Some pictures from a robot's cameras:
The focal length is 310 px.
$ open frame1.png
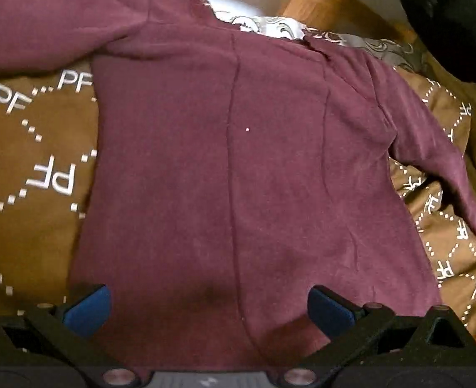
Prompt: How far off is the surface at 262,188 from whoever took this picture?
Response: 26.5 cm

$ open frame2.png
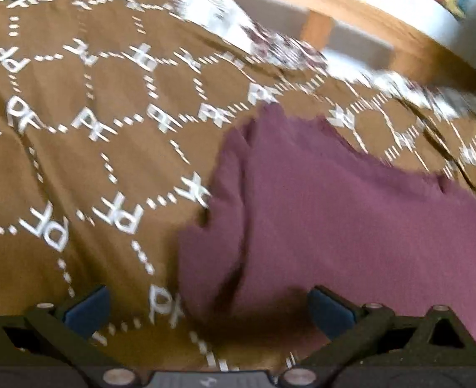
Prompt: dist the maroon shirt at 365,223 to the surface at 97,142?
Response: 25.2 cm

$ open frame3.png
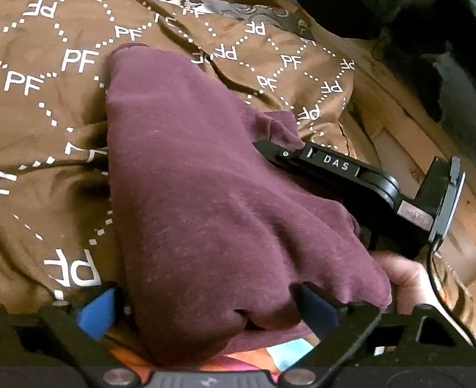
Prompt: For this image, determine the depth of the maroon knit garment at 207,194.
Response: 15.2 cm

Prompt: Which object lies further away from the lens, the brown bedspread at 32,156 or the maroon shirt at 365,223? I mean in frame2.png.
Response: The maroon shirt

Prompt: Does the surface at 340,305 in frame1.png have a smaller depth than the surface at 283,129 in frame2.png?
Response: Yes

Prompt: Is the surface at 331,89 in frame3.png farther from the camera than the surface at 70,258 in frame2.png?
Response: Yes

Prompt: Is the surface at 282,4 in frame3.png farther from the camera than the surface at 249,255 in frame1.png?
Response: Yes

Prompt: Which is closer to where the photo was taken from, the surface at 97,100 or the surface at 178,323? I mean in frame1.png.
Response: The surface at 178,323

